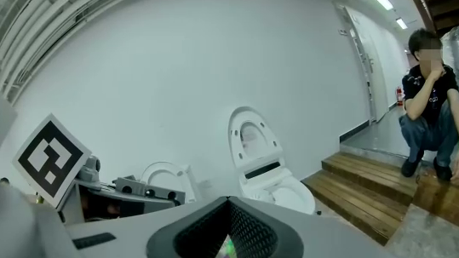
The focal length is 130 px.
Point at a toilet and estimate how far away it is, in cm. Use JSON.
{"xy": [273, 183], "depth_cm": 90.2}
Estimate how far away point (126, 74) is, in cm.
91.5
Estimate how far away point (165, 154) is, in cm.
103.6
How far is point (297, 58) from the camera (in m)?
1.165
